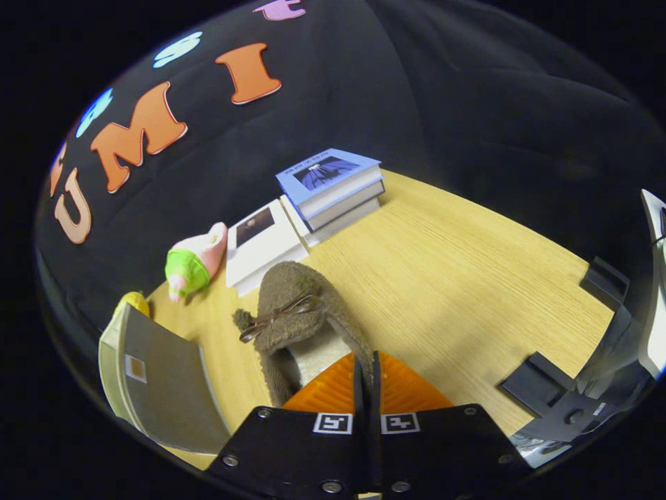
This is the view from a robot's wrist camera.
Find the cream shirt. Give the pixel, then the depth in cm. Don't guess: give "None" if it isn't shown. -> None
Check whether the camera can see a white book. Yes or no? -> yes
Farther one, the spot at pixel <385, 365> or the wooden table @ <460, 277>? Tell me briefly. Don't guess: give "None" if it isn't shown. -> The wooden table @ <460, 277> is deeper.
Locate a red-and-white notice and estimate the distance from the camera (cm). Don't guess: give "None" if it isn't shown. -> None
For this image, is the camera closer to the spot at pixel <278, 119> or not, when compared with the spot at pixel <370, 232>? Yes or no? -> no
